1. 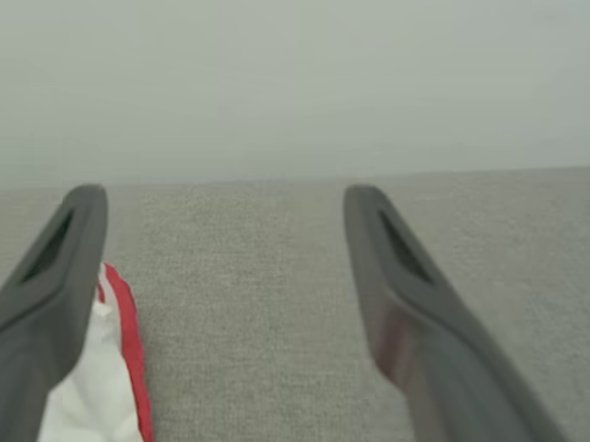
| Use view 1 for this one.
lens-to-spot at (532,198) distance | 0.408 m |
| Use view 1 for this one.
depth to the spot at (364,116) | 0.584 m |
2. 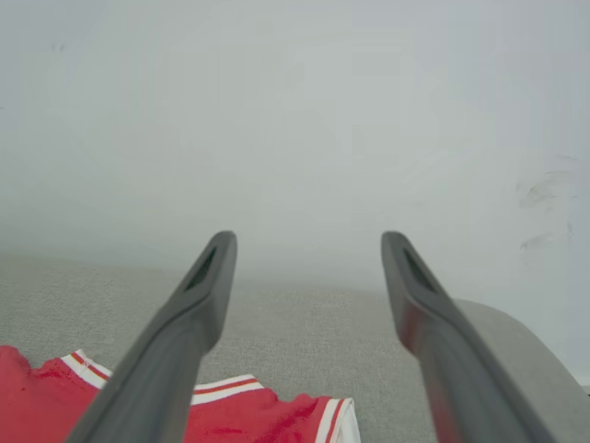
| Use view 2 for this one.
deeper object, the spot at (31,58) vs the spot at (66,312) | The spot at (31,58) |
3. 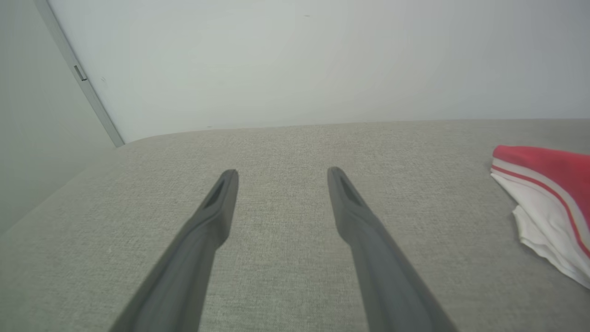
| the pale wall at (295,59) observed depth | 0.491 m |
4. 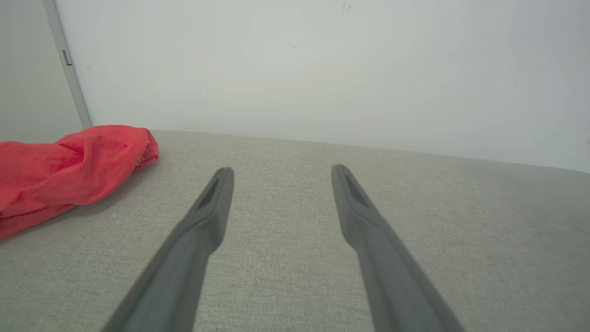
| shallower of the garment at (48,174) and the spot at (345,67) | The garment at (48,174) |
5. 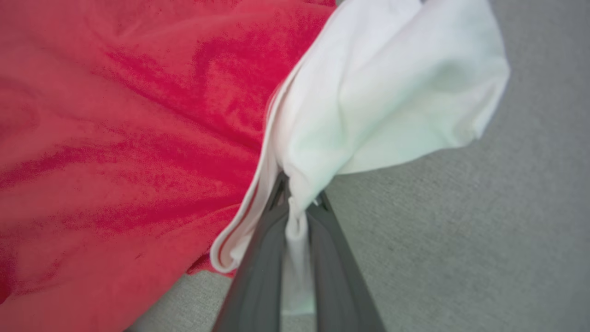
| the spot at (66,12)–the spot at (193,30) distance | 0.087 m |
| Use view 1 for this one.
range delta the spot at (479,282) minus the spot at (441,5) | -0.211 m |
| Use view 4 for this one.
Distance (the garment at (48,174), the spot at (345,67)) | 0.559 m |
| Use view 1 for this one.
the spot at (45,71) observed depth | 0.547 m |
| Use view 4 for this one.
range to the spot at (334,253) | 0.251 m |
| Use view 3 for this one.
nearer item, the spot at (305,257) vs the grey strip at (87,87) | The spot at (305,257) |
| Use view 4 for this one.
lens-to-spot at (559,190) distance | 0.404 m |
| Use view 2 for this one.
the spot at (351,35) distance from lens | 0.490 m |
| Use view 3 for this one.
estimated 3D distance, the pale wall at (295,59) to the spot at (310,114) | 0.131 m |
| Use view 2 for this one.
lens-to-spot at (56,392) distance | 0.265 m |
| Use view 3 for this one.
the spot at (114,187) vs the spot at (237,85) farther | The spot at (237,85) |
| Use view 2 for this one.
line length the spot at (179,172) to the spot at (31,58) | 0.260 m |
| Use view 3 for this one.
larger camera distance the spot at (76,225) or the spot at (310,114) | The spot at (310,114) |
